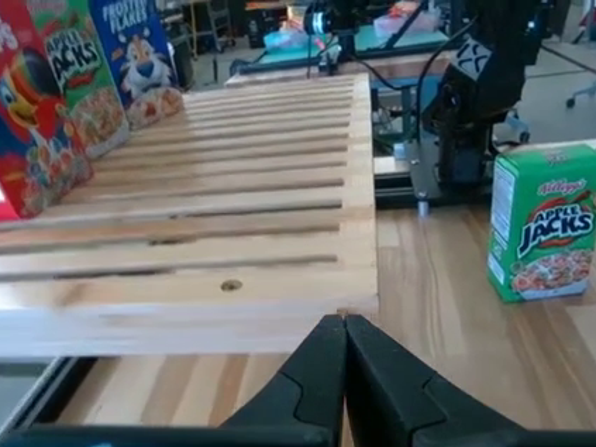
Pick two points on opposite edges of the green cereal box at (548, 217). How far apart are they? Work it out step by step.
Real size ≈ 12.7 cm
Endpoints: (543, 298), (553, 148)
Size in the image = sqrt((553 - 543)^2 + (298 - 148)^2) = 150 px
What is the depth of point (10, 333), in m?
0.19
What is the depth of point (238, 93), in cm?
48.3
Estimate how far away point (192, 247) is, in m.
0.21
